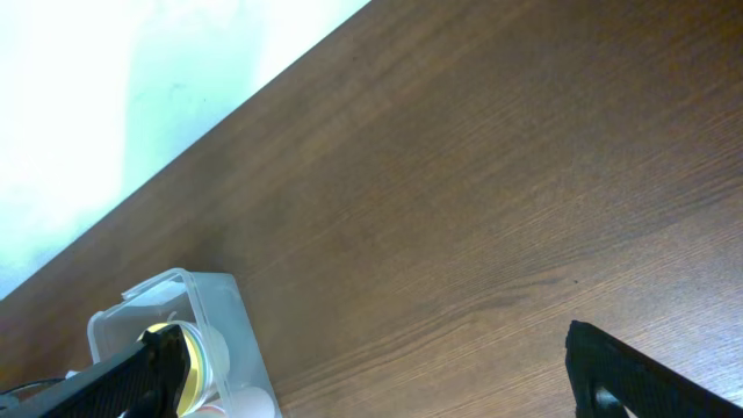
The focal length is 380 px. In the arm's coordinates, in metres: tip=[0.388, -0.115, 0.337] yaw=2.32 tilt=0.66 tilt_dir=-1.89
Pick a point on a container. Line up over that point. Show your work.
Container: pixel (204, 289)
Where the gripper would land: (479, 280)
Error right in the image ≈ -0.317 m
Error up in the image ≈ -0.015 m
Image right, in the arm's axes = (cos(yaw), sin(yaw)) = (cos(2.32), sin(2.32)) = (-0.681, 0.732)
Image up, in the arm's axes = (-sin(yaw), cos(yaw)) = (-0.732, -0.681)
Move = error right * image right + error up * image up = -0.317 * (-0.681, 0.732) + (-0.015) * (-0.732, -0.681) = (0.227, -0.222) m
Target = tip + move = (0.388, -0.115) + (0.227, -0.222) = (0.615, -0.337) m
Length of the move = sqrt(0.227^2 + (-0.222)^2) = 0.318 m
Lined up to begin with (within 0.02 m)? 0.318 >= 0.02, so no
